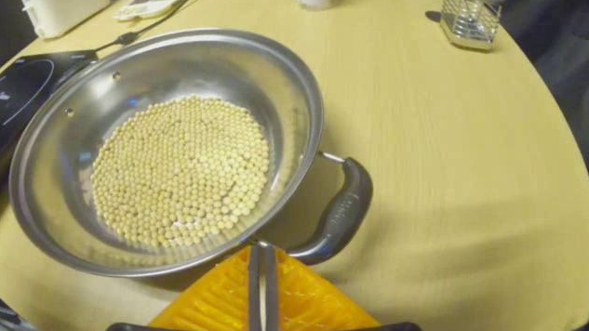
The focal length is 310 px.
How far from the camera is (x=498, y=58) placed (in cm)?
36.6

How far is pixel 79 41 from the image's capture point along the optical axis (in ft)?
1.55

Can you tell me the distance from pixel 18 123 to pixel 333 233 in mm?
387

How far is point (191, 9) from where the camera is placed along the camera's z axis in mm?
513

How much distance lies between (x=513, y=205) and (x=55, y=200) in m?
0.42

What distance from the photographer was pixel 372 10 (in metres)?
0.46

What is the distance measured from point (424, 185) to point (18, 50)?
3.414 ft

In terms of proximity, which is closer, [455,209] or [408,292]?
[408,292]

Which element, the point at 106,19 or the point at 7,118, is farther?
the point at 106,19

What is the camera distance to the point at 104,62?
0.857ft

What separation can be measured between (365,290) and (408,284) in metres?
0.03

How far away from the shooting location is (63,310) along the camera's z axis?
0.17 meters

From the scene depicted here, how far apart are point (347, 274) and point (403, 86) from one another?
0.25 metres

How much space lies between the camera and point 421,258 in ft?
0.69

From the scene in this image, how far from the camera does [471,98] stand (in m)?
0.31

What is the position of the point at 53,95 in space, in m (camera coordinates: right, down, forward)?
(-0.254, -0.076, 0.232)

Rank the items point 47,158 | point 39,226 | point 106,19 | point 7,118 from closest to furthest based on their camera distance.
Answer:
point 39,226 < point 47,158 < point 7,118 < point 106,19

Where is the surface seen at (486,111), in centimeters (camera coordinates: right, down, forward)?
(23.1, -6.4, 29.8)

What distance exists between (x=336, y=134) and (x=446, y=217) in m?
0.14

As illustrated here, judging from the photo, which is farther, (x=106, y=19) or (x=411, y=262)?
(x=106, y=19)

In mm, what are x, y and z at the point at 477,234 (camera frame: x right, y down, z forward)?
(156, 71, 214)

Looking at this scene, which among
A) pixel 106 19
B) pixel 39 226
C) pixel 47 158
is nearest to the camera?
pixel 39 226

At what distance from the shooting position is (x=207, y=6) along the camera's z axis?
51.7 centimetres
